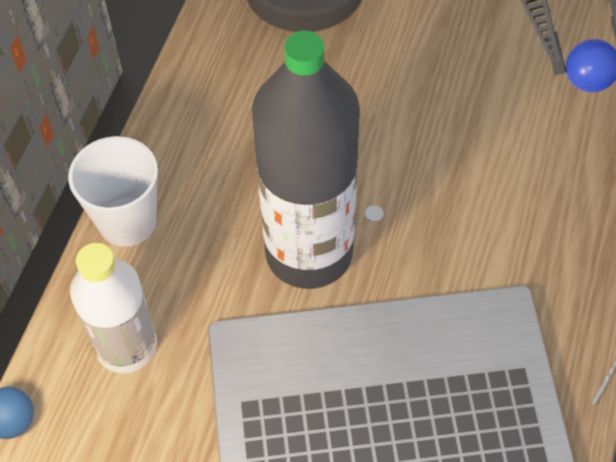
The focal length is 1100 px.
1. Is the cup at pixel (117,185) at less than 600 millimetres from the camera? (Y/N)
N
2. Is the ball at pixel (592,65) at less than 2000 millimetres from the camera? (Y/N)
Y
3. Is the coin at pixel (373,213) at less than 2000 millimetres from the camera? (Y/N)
Y
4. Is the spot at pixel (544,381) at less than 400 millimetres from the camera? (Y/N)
N
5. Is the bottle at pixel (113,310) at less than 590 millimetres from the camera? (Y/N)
N
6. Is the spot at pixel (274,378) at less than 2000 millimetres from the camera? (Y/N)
Y
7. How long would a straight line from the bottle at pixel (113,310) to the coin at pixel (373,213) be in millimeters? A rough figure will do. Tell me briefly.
Just about 308 millimetres.
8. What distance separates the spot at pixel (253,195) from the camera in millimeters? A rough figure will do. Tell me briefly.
It's about 1128 millimetres away.
